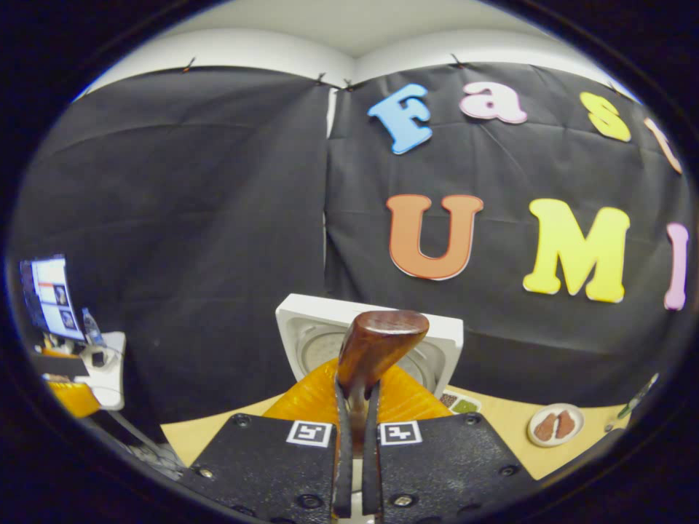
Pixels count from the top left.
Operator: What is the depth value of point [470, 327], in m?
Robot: around 0.630 meters
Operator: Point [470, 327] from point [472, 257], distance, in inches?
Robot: around 9.7 inches
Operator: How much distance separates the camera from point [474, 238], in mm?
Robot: around 641 millimeters
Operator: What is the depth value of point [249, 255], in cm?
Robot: around 94.5 centimeters
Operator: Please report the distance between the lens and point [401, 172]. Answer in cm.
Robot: around 76.6 centimeters
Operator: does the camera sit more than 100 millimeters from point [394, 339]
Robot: no
